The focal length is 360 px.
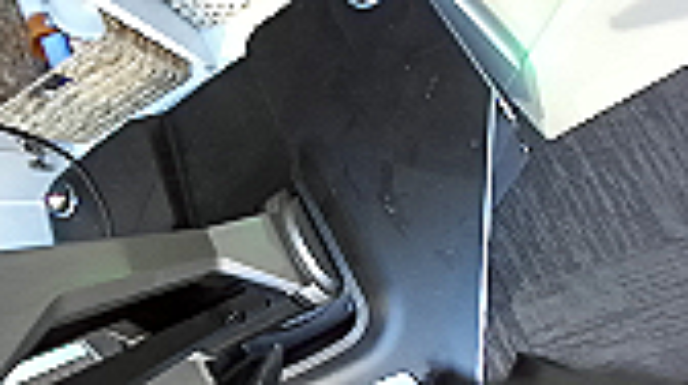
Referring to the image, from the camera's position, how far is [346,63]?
434mm

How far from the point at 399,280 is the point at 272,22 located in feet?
1.22

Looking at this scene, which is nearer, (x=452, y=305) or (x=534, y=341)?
(x=452, y=305)

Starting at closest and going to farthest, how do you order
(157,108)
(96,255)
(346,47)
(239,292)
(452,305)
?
(96,255), (239,292), (452,305), (346,47), (157,108)

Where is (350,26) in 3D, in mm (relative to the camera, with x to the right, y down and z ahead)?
(20, -208, 438)

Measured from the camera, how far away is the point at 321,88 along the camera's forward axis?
17.37 inches

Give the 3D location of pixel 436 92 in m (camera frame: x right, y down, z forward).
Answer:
(0.113, -0.114, 0.395)

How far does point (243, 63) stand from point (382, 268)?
0.37m

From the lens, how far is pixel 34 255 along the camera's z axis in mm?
149

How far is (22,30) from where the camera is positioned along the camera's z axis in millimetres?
740

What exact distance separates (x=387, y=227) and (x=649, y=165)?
19.18 inches

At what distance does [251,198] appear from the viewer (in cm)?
47.7

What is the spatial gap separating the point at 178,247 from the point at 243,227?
0.232ft

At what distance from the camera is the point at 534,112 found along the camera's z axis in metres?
0.52

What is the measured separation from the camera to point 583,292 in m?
0.59

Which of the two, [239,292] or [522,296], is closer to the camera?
[239,292]

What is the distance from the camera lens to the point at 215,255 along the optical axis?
0.25 metres
